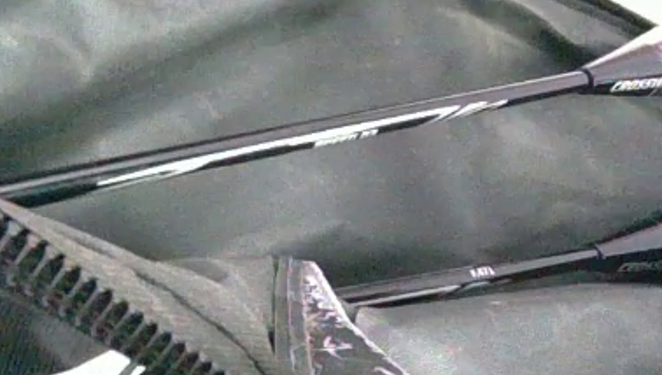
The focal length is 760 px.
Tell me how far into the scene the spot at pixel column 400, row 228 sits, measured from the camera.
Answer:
Depth: 25.4 cm.
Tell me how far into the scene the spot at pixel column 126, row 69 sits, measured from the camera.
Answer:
Depth: 20.8 cm.
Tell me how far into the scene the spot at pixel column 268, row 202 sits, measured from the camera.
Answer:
Depth: 23.1 cm.
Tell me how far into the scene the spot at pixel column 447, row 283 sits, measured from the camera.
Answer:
Depth: 26.0 cm.
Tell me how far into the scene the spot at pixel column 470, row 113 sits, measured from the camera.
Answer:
Depth: 25.9 cm.
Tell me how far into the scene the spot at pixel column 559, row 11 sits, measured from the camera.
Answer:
Depth: 27.7 cm.
